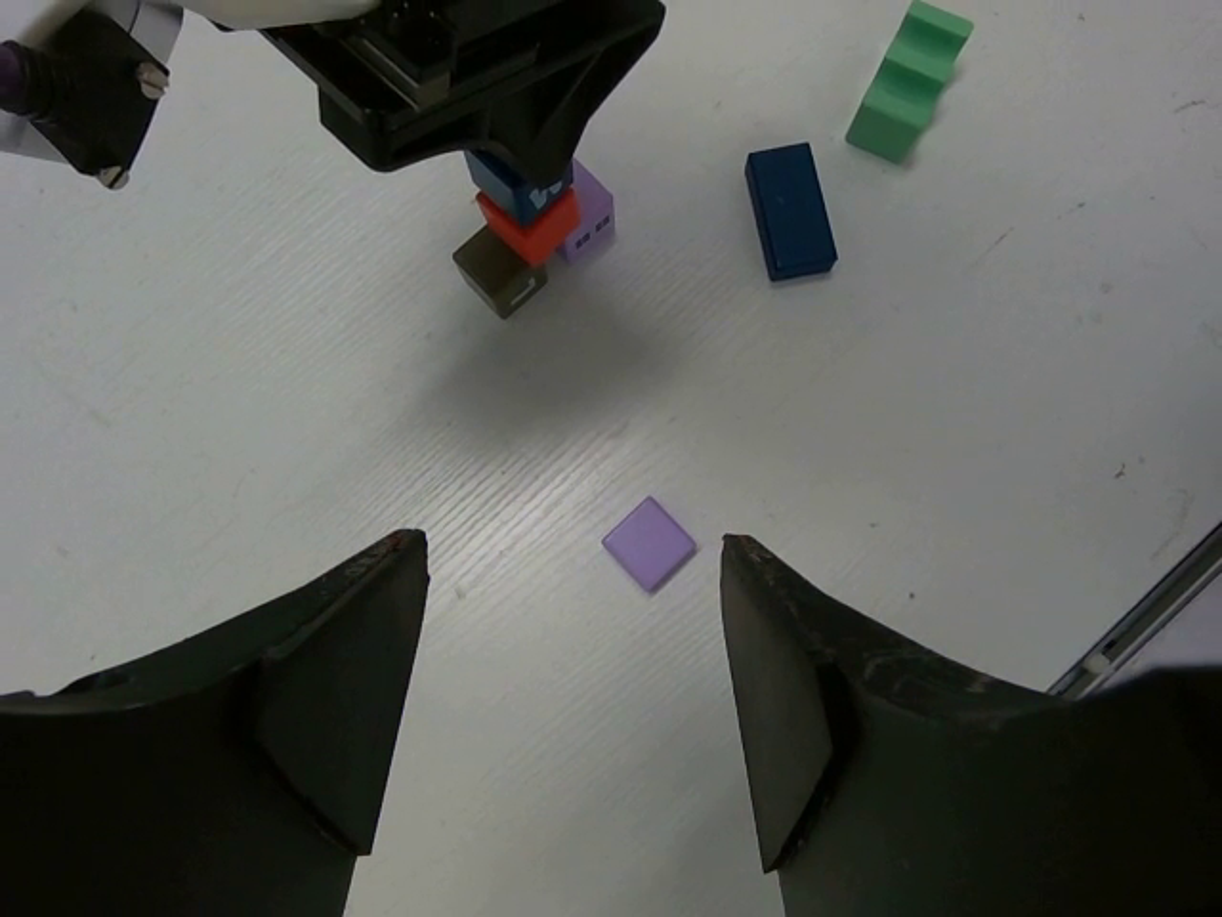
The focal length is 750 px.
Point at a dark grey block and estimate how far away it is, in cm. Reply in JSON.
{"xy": [499, 276], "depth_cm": 32.9}
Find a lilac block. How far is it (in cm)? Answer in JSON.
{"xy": [652, 545], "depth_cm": 32.7}
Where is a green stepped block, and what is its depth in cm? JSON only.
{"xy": [892, 119], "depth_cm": 33.5}
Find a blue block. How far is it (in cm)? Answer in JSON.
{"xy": [783, 180], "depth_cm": 34.6}
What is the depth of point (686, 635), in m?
0.331
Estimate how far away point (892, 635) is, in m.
0.093
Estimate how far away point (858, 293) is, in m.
0.350
